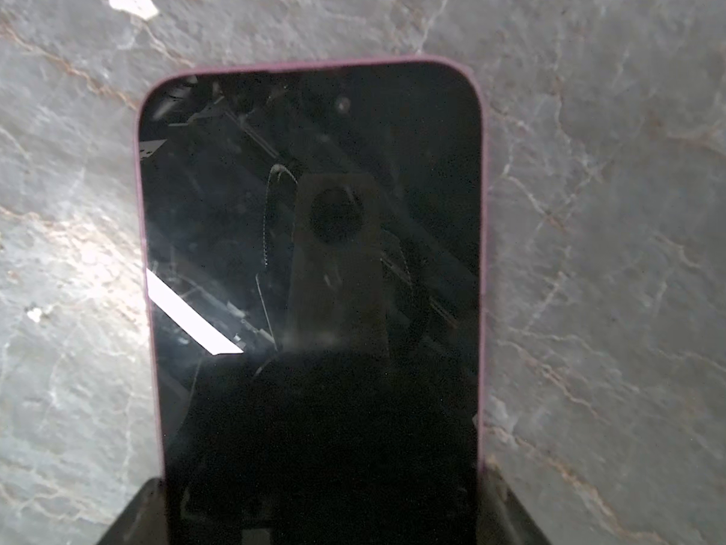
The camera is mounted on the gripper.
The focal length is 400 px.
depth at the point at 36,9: 8.2 centimeters
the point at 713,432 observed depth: 10.7 centimeters
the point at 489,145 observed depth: 9.5 centimeters
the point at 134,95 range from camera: 8.6 centimeters
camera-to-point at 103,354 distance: 9.1 centimeters
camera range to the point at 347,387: 9.0 centimeters
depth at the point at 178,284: 8.4 centimeters
